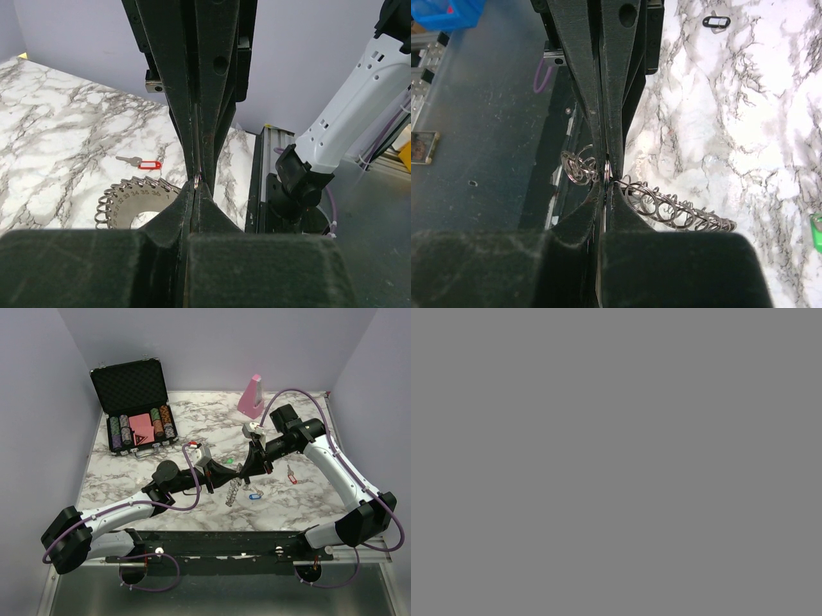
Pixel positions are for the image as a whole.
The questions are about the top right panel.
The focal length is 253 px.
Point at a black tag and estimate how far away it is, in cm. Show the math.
Location: (716, 21)
Opposite edges: (703, 22), (730, 22)
Span in the image = 730 − 703 = 27 px
Actual span ≈ 4.8 cm
Distance = focal length × actual span ÷ span in the image = 253 × 4.8 ÷ 27 = 45.0 cm
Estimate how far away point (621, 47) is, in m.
0.12
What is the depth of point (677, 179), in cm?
39.0
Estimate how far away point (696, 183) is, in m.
0.38
